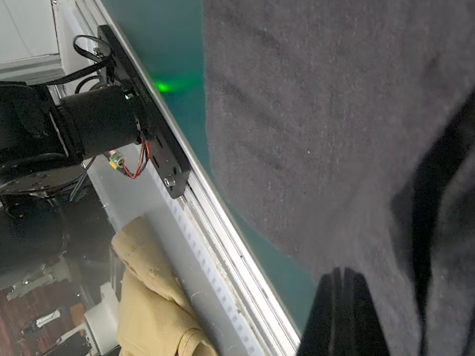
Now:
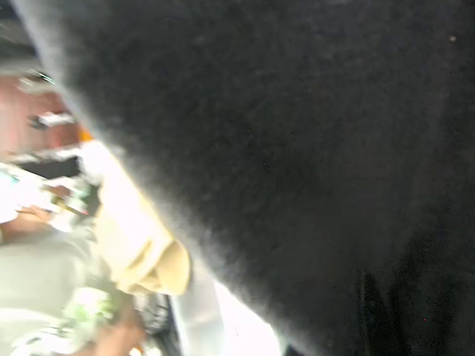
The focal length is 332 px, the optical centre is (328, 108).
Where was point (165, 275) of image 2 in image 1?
out of view
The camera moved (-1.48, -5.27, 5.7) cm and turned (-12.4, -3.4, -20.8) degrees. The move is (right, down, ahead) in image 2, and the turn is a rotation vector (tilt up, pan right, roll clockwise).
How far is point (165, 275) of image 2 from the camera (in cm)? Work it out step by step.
Match in image 1: out of view, so can't triangulate
Estimated depth ~ 46.8 cm
